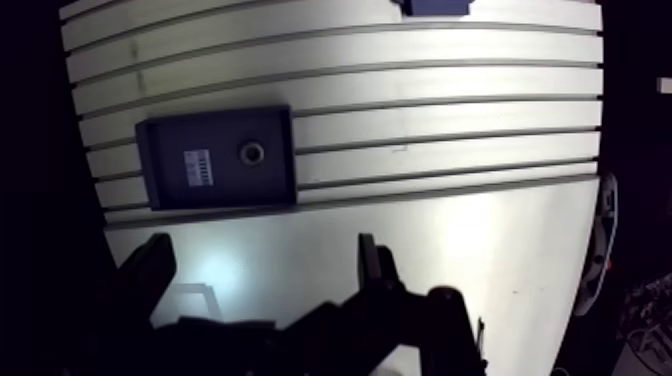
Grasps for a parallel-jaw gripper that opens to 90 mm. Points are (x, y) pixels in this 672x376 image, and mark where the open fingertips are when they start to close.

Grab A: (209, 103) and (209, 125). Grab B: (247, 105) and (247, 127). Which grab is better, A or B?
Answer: A

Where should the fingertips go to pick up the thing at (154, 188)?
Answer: [[211, 103], [214, 125]]

